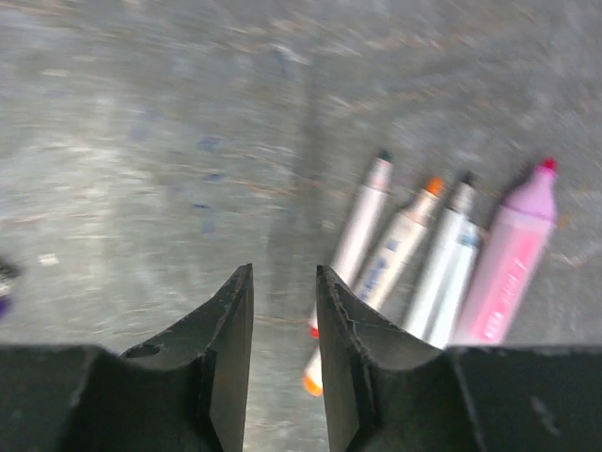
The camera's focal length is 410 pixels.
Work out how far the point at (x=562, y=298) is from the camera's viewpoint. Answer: Close to 203 mm.
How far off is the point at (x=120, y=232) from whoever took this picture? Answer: The depth is 166 mm.
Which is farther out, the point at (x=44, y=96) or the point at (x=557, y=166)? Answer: My answer is the point at (x=557, y=166).
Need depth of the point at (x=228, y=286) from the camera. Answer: Around 117 mm.
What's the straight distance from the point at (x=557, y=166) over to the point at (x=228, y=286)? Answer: It comes to 156 mm.
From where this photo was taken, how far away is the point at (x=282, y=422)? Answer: 203 mm.
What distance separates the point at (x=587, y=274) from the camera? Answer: Somewhere near 200 mm.
